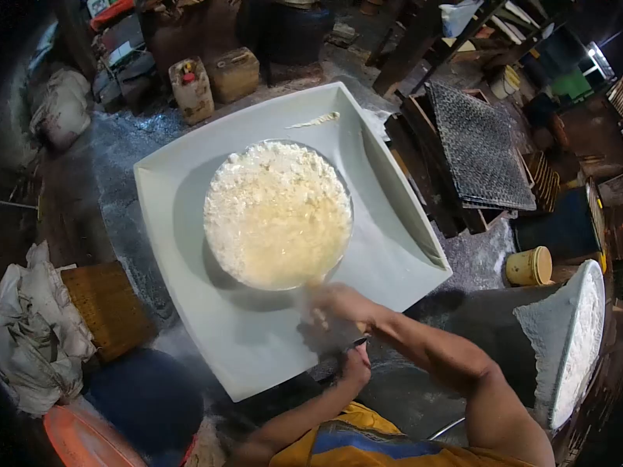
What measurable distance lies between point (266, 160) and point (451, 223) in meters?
0.74

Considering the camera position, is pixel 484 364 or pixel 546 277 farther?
pixel 546 277

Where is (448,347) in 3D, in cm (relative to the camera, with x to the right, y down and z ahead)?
(20.8, 17.9, 29.7)

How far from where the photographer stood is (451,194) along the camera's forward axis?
2.519ft

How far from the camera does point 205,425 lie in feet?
3.23

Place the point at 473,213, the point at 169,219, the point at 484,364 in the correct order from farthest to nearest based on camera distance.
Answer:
the point at 473,213, the point at 169,219, the point at 484,364

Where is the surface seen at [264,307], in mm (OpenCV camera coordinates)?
(-98, 150, 471)

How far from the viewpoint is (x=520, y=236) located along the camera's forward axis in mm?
1705

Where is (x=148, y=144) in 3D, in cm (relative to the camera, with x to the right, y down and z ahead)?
(-119.6, -63.7, 135.5)

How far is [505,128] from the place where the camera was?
77.7 centimetres

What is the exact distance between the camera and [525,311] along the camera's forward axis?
29.40 inches

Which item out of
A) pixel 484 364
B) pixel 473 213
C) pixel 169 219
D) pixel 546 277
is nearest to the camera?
pixel 484 364

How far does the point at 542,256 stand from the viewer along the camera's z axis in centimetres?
133.3

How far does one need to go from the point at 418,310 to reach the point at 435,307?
176 millimetres

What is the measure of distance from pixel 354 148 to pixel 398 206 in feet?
0.59

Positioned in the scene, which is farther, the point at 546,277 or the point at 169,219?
the point at 546,277

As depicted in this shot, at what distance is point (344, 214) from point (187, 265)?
350 mm

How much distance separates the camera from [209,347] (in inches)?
15.51

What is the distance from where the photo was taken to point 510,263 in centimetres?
168.5

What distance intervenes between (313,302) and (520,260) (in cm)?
220.1

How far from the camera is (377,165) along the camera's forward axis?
543mm

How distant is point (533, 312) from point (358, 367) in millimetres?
983

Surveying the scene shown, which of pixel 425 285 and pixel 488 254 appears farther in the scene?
pixel 488 254
